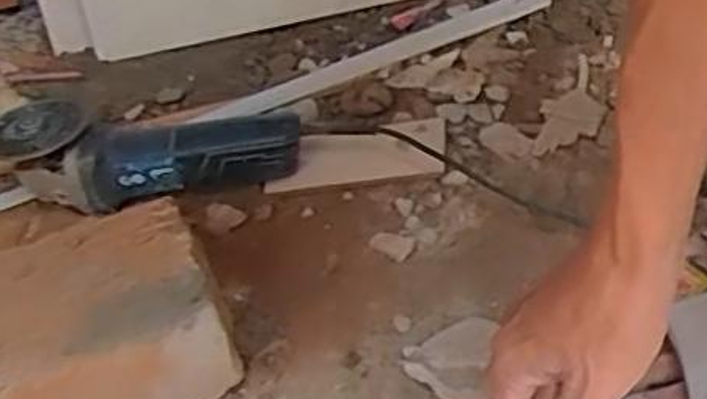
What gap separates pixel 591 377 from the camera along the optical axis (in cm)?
42.1

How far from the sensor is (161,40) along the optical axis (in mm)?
1531

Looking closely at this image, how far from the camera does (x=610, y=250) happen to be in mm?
408

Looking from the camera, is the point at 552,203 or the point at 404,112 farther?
the point at 404,112

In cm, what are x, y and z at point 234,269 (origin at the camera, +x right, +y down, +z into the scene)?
(-10.2, 6.1, 81.8)

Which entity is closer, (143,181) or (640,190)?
(640,190)

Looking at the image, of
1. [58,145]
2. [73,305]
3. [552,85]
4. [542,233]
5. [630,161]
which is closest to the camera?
[630,161]

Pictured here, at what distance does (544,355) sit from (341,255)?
395 mm

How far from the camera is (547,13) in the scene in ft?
3.563

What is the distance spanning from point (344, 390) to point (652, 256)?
0.326 metres

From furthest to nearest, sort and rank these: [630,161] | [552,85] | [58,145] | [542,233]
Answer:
[552,85], [58,145], [542,233], [630,161]

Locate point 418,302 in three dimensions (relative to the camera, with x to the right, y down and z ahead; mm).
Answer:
(53, 83, 735)

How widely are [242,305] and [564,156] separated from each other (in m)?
0.337

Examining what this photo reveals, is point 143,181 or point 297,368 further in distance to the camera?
point 143,181

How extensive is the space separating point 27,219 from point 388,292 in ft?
1.313

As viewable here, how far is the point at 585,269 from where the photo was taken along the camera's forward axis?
422 mm

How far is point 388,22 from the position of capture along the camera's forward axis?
1.143 metres

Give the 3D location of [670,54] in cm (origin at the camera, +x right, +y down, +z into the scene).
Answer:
(13.0, -6.0, 36.4)

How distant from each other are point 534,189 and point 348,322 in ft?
0.746

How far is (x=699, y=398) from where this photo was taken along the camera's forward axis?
1.759 ft

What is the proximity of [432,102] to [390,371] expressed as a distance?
37.0cm

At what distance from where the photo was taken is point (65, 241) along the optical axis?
2.560 feet

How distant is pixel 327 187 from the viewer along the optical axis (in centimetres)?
88.9
